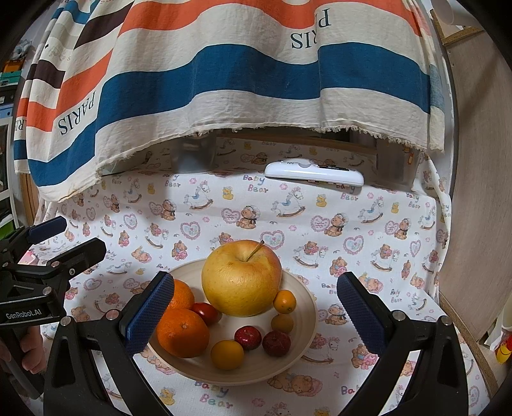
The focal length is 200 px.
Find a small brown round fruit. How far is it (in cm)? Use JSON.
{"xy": [281, 322], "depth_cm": 17.8}
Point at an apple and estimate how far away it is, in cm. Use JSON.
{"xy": [239, 286], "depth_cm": 17.3}
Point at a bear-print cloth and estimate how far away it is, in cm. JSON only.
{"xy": [157, 220], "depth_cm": 30.8}
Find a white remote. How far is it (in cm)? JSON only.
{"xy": [303, 169], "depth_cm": 25.3}
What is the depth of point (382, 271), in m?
0.265
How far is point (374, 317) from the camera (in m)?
0.062
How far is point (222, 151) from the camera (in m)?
0.375
